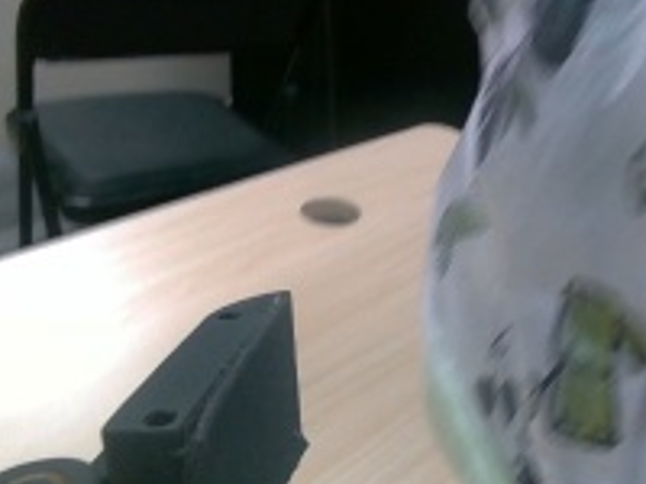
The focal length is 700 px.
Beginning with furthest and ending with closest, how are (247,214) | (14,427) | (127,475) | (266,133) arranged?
(266,133) → (247,214) → (14,427) → (127,475)

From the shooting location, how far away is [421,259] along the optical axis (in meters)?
0.547

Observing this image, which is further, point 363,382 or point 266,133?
point 266,133

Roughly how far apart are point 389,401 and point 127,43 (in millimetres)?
831

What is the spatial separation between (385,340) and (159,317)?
0.472 feet

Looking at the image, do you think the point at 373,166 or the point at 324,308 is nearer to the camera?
the point at 324,308

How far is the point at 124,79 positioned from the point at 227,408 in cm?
154.5

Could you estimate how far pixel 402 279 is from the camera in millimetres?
520

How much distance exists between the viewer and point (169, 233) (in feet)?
1.841

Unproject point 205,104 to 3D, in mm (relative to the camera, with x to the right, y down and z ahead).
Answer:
(-221, -266, 1459)

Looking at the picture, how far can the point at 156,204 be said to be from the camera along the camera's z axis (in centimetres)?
120.5

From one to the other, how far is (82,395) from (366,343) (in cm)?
16.4

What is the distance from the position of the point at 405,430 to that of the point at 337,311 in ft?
0.391

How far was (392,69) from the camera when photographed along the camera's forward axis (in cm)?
171.5

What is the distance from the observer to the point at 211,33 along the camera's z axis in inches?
44.90

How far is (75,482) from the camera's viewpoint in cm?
7.1

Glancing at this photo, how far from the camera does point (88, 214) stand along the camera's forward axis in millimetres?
1151

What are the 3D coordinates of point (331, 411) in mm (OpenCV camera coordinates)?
(5, 96, 395)

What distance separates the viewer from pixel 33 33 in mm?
1007

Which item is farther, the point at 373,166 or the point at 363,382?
the point at 373,166

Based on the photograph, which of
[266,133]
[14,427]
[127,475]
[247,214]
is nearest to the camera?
[127,475]

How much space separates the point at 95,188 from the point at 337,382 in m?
0.820

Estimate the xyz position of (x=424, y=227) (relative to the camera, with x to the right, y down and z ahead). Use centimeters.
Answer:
(8.8, -1.2, 59.3)
